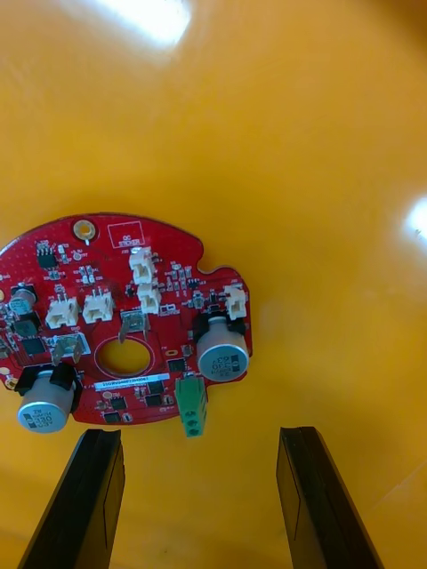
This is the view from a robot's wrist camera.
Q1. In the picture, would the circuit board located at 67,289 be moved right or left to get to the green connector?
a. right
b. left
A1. a. right

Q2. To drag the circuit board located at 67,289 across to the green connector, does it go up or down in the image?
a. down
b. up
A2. a. down

